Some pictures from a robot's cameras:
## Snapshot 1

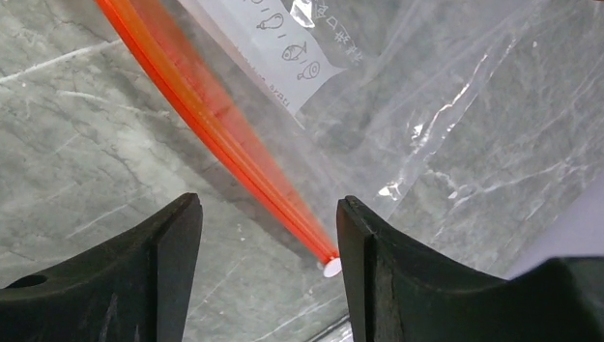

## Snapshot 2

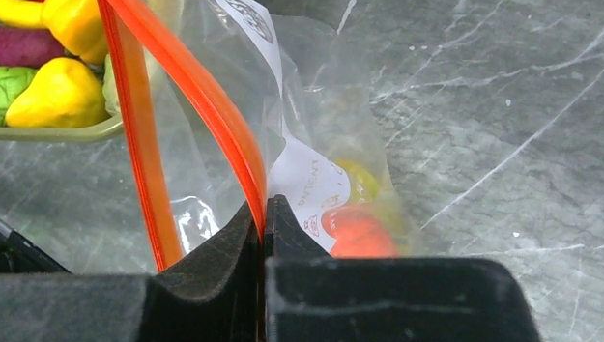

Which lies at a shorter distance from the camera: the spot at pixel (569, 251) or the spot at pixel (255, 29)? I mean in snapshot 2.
the spot at pixel (255, 29)

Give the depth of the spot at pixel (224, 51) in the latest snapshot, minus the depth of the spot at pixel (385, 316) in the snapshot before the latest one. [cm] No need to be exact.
7 cm

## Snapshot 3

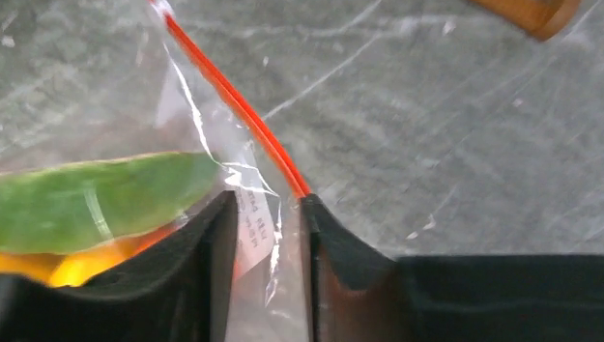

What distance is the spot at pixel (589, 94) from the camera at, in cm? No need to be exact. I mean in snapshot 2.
34 cm

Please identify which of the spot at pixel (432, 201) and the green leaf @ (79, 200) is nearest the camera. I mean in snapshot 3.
the green leaf @ (79, 200)

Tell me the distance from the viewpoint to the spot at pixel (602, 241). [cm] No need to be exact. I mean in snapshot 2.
33 cm

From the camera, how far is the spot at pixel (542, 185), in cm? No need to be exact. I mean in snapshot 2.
34 cm

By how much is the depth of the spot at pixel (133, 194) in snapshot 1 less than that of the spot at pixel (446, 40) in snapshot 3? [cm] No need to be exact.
11 cm

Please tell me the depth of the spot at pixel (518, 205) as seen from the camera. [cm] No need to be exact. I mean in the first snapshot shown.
44 cm

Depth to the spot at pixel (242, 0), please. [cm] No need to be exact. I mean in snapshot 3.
30 cm

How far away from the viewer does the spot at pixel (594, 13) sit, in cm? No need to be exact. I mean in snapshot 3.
33 cm

